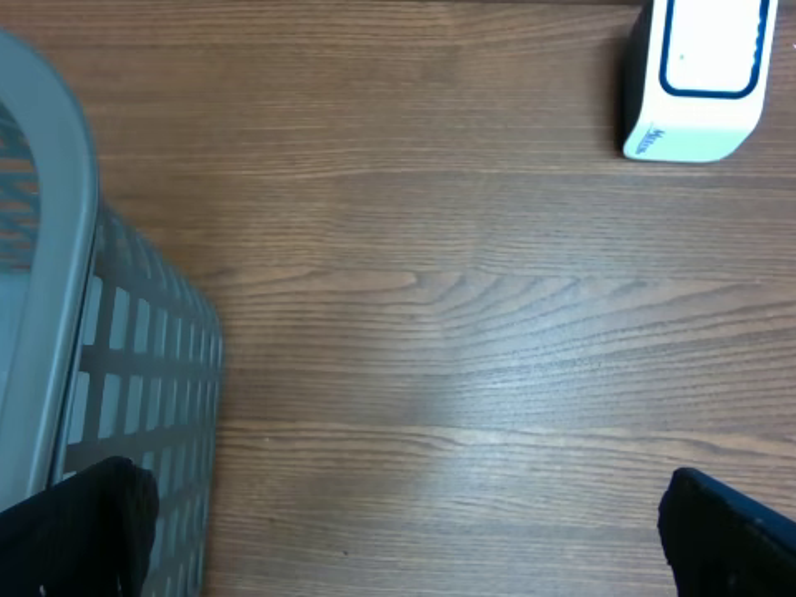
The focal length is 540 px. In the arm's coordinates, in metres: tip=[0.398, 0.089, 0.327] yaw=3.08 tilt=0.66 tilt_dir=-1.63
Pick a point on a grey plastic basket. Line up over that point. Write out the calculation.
Grey plastic basket: pixel (48, 347)
Where the gripper would land: (404, 429)
Offset right in the image ≈ -0.101 m
Offset up in the image ≈ 0.031 m
Image right, in the arm's axes = (cos(yaw), sin(yaw)) = (cos(3.08), sin(3.08)) = (-0.998, 0.062)
Image up, in the arm's axes = (-sin(yaw), cos(yaw)) = (-0.062, -0.998)
Move = offset right × image right + offset up × image up = -0.101 × (-0.998, 0.062) + 0.031 × (-0.062, -0.998) = (0.099, -0.037) m
New position = tip + move = (0.398, 0.089) + (0.099, -0.037) = (0.497, 0.052) m
Length of the move = √(0.099² + (-0.037)²) = 0.106 m
Already lined up (within 0.02 m)? 0.106 ≥ 0.02, so no
